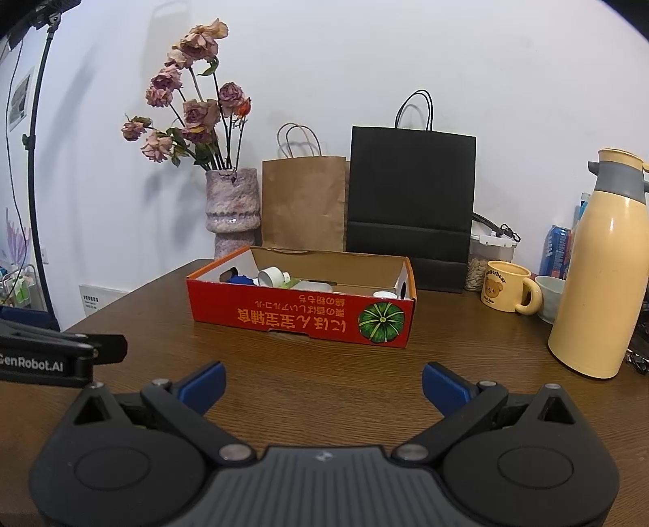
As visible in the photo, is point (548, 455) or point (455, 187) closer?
point (548, 455)

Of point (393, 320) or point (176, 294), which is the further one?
point (176, 294)

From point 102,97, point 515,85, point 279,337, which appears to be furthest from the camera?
point 102,97

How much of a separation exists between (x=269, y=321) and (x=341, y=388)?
0.152 metres

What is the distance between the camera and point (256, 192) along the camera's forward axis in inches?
26.74

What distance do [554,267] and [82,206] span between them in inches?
62.64

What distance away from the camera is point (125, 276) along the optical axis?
94.0 cm

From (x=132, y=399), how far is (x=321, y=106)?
0.730 meters

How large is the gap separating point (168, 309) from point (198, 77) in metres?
0.667

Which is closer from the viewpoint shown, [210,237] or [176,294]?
[176,294]

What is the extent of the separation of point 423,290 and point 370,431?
0.401 metres

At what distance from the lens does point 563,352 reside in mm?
328

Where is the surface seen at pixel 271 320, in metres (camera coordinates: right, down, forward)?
(-0.075, 0.039, 0.412)

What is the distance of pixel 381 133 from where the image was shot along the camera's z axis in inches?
20.86

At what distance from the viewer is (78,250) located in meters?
0.965

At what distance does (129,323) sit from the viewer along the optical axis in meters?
0.426

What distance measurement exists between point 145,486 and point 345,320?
354 mm

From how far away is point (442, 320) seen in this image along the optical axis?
467mm

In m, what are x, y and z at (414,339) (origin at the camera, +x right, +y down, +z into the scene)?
(0.126, 0.067, 0.413)

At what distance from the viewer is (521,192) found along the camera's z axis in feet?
1.935

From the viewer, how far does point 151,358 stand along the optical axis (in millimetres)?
341

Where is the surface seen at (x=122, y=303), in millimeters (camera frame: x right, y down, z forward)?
(-402, 21, 498)

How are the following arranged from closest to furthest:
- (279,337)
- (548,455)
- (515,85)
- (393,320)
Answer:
(548,455), (393,320), (279,337), (515,85)
